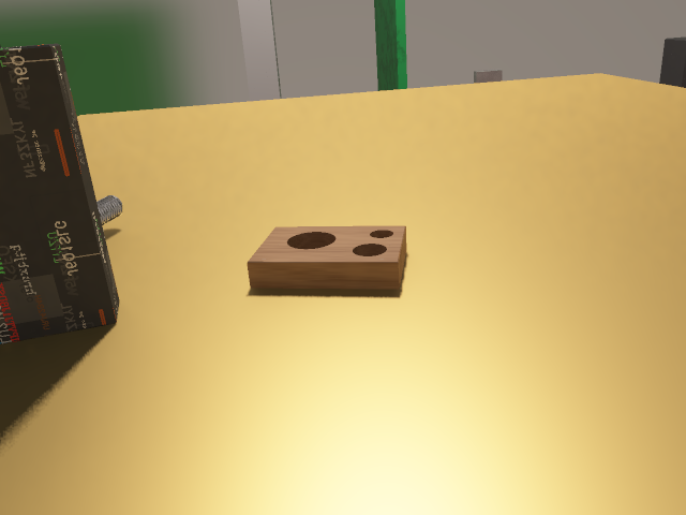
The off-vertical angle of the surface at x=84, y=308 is 0 deg.
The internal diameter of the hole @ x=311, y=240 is 27 millimeters.
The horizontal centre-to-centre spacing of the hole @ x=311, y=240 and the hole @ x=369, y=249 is 37 millimeters.
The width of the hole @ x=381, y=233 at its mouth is 13 millimeters.
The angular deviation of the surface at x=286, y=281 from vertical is 0 deg.
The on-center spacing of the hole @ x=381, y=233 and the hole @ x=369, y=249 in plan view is 24 millimeters.
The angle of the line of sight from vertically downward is 68 deg.
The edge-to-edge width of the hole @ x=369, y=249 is 18 millimeters.
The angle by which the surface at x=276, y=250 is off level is 0 deg.
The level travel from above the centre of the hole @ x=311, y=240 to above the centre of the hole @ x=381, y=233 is 39 millimeters.
